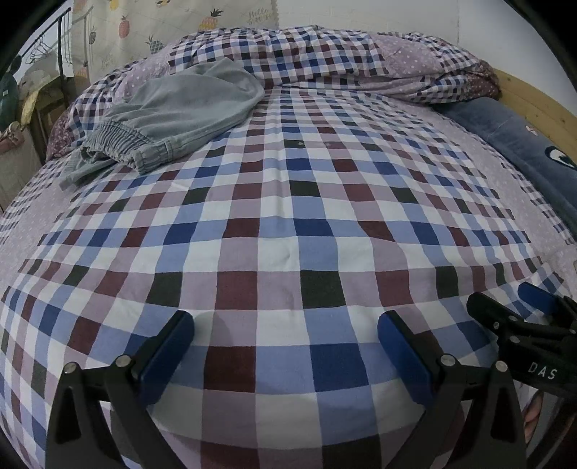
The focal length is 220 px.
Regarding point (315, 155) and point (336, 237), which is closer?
point (336, 237)

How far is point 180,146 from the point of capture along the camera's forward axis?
0.850 feet

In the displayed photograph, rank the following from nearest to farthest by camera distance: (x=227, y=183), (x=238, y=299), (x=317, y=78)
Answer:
1. (x=238, y=299)
2. (x=227, y=183)
3. (x=317, y=78)

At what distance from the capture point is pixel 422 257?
0.15 m

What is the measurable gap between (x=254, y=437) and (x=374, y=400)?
64 millimetres

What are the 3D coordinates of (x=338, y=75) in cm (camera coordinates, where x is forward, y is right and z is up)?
(51.1, 16.5, 52.8)

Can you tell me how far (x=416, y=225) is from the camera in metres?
0.17

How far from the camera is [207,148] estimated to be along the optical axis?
0.889ft

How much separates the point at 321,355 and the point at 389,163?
0.25 m

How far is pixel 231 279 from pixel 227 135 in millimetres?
251

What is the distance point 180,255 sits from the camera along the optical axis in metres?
0.15

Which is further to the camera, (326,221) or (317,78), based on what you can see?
(317,78)

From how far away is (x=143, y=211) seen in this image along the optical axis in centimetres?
18.7

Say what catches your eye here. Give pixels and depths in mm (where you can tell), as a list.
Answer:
- bunched checked duvet (324, 58)
- blue pillow (522, 137)
- clothes rack (61, 51)
- checked bed sheet (288, 224): 172 mm
- pineapple-print curtain (162, 21)
- wooden headboard (533, 97)

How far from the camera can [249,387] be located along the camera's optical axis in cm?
9.6

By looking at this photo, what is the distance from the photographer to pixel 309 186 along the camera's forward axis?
0.678 ft

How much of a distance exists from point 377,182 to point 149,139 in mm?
330

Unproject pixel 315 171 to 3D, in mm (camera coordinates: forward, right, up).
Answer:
(226, 33, 83)
